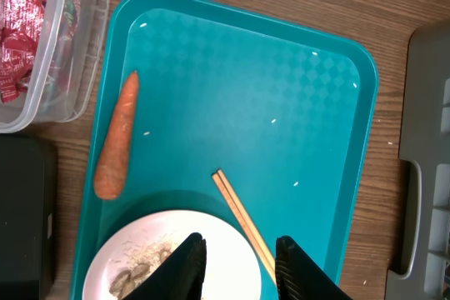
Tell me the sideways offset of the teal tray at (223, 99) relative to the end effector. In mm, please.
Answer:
Left by 19 millimeters.
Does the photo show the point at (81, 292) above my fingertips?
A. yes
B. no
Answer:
B
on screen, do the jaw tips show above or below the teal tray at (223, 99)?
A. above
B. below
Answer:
B
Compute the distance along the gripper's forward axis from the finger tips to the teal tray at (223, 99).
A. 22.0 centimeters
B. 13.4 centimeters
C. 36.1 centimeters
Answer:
A
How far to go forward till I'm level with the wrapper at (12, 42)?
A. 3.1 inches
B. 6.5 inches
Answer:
B
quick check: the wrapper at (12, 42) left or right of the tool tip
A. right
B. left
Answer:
B
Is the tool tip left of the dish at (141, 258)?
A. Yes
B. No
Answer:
B
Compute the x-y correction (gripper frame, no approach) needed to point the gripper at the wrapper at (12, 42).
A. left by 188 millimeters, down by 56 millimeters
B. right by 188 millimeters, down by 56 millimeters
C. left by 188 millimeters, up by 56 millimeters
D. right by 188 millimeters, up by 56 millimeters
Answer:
C
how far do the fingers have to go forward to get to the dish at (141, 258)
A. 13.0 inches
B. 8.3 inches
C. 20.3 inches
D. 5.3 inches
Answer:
D
